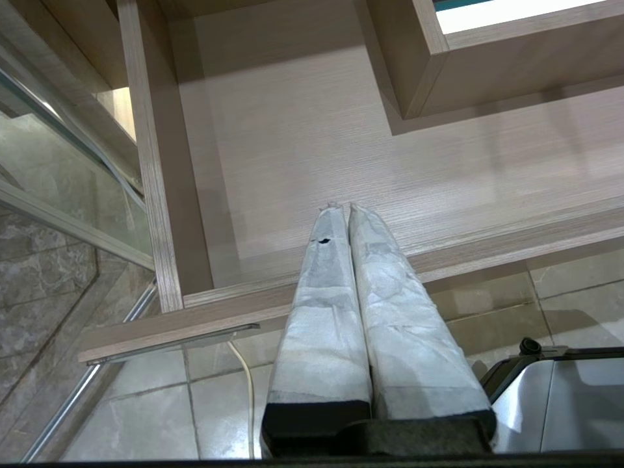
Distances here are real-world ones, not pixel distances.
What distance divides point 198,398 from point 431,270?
0.526 meters

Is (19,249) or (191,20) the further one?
(19,249)

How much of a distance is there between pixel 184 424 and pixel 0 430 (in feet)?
0.881

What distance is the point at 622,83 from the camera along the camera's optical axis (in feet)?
1.633

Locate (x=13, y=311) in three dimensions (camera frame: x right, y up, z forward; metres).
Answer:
(-0.476, -0.123, 0.658)

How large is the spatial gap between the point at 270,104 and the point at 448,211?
0.776 ft

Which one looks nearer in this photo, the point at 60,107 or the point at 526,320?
the point at 60,107

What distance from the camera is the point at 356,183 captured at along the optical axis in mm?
467

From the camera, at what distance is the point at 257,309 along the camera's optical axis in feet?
0.794

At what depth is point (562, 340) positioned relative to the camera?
0.682 metres

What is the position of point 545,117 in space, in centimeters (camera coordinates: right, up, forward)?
(26.9, 13.5, 48.8)

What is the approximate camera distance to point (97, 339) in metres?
0.240

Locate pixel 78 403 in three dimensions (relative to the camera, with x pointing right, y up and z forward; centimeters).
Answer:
(-34.6, -25.2, 60.9)

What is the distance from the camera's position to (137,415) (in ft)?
2.086

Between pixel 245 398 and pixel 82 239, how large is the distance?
352 millimetres

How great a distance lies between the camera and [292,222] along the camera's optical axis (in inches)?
17.97

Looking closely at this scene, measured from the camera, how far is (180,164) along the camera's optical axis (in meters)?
0.412

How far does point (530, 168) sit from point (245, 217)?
1.061ft

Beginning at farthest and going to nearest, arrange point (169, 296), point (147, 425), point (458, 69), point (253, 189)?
point (147, 425)
point (253, 189)
point (458, 69)
point (169, 296)

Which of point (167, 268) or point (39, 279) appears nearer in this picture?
point (167, 268)

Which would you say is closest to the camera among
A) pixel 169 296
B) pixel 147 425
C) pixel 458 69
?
pixel 169 296

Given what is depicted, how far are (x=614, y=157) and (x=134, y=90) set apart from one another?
0.511 meters

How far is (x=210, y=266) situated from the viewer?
44.4 centimetres
